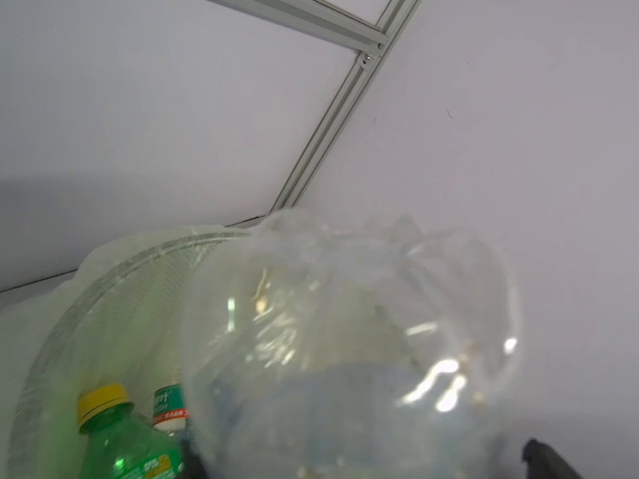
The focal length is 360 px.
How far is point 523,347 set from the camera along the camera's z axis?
593 mm

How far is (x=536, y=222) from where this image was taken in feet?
1.76

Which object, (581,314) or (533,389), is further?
(533,389)

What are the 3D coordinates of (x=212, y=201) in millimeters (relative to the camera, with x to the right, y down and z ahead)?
(-169, -58, 645)

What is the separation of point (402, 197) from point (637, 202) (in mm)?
370

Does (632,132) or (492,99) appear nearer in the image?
(632,132)

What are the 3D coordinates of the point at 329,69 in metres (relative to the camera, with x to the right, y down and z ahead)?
(0.021, -0.252, 0.595)

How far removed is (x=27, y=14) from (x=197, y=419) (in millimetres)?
328

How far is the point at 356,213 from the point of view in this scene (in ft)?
2.46

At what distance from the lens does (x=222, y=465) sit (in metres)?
0.09

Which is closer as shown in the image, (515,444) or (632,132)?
(632,132)

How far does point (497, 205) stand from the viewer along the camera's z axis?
56.8 cm

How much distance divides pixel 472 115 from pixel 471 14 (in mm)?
134

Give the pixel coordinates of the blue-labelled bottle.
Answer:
(350, 388)

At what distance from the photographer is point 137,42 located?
36.8cm

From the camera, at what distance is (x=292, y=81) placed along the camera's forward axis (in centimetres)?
55.6

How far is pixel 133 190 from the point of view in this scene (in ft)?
1.68

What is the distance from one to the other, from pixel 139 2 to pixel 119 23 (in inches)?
0.93
